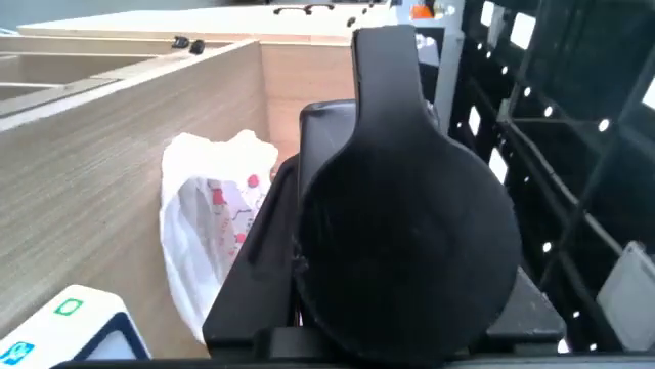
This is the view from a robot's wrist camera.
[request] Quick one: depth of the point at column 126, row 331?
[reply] 0.318 metres
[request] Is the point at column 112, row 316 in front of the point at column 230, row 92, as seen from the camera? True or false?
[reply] true
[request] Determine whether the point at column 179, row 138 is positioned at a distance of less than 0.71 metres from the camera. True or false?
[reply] true
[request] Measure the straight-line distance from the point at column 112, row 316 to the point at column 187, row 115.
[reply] 0.283 metres
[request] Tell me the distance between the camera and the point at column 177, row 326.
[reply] 0.519 metres
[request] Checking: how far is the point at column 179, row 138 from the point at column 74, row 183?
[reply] 0.158 metres
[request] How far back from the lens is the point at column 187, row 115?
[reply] 0.480 metres
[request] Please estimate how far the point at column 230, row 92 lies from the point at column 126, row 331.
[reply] 0.424 metres
